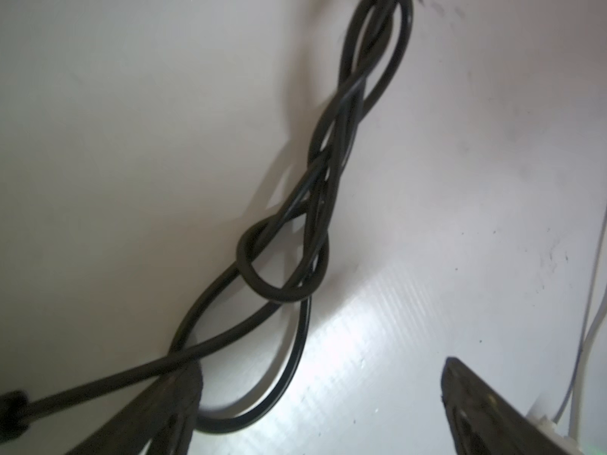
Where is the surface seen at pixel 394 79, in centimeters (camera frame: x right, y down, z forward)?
(4.5, -6.9, 12.3)

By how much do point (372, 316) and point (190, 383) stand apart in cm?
8.2

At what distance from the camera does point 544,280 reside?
177 mm

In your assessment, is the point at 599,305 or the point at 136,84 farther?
the point at 599,305

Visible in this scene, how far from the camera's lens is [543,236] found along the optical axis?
17.4 cm

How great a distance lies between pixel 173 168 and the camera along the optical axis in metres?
0.09

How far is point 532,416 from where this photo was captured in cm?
18.1

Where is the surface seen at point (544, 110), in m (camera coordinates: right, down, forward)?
(0.170, -0.077, 0.167)

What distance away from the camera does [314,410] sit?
119 mm

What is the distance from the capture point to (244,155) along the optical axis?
10.1cm

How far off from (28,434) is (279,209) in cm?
10.4

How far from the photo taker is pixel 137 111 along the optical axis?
8.9 cm

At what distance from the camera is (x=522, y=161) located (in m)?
0.16

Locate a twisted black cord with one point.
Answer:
(323, 177)

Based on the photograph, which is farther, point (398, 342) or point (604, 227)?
point (604, 227)

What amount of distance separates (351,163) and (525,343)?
0.599ft

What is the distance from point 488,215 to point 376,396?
0.395 feet

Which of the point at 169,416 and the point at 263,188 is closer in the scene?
the point at 169,416
